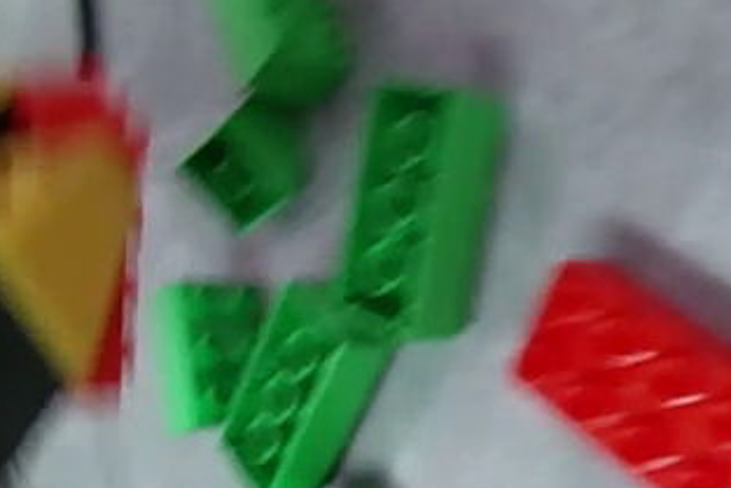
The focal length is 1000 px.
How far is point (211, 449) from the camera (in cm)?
33.4
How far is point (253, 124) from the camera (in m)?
0.299
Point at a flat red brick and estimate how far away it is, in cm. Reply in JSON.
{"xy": [666, 391], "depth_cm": 19.4}
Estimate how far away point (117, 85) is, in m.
0.409
